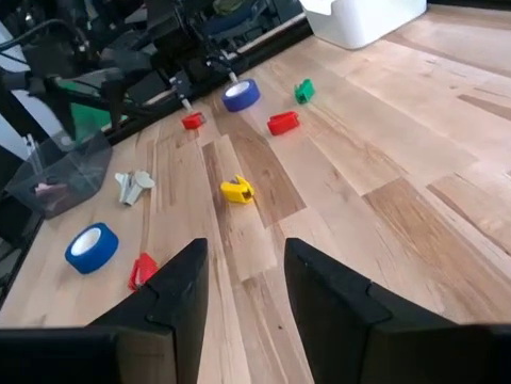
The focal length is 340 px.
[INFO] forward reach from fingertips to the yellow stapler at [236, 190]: 0.246 m
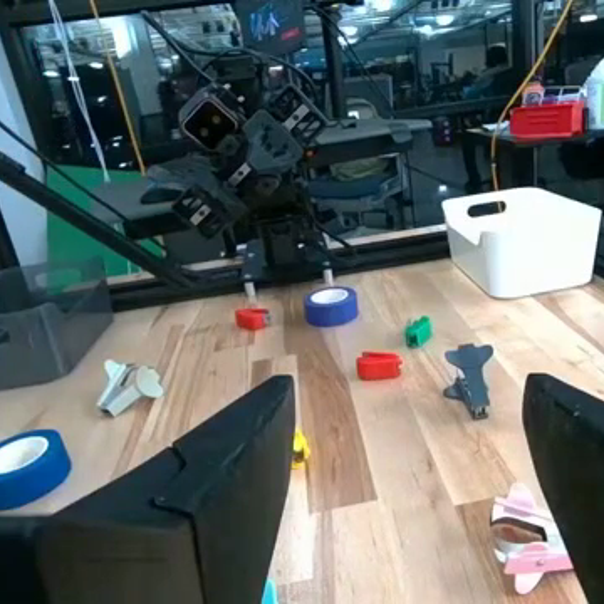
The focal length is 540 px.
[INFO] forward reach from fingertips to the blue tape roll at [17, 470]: 0.212 m
